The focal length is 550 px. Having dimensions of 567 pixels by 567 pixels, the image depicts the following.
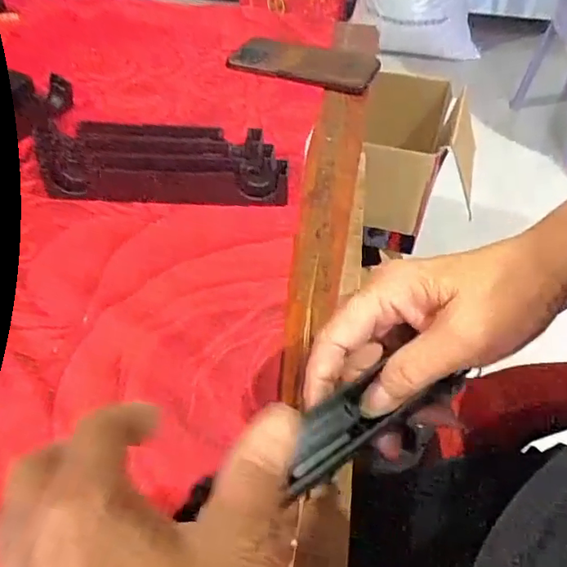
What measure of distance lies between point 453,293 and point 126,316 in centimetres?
21.5

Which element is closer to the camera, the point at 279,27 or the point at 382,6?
the point at 279,27

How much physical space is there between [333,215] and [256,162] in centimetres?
7.6

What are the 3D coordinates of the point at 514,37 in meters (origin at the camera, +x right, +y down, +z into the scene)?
(0.776, -0.825, 1.845)

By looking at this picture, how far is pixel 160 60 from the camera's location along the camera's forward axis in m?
0.633

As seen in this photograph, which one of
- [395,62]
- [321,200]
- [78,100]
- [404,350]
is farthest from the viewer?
[395,62]

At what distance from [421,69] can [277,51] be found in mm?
1251

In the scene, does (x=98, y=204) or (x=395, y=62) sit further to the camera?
(x=395, y=62)

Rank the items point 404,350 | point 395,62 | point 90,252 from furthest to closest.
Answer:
point 395,62 → point 90,252 → point 404,350

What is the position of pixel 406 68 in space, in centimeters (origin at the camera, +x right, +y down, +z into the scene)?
(37.7, -66.0, 168.3)

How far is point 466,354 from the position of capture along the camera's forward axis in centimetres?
24.0

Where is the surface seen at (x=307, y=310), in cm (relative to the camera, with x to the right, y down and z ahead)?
(1.6, 1.8, 37.4)

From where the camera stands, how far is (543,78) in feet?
5.184

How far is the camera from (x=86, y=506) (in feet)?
0.518

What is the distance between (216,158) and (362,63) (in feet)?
0.860

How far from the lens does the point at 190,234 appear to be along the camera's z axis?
1.381 feet

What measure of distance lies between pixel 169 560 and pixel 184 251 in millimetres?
281

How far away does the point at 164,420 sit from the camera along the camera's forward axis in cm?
31.1

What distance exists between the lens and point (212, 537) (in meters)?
0.160

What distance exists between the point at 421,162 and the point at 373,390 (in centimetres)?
53.8

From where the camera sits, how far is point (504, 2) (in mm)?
1867

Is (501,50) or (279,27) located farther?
(501,50)

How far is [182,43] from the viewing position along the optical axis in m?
0.666
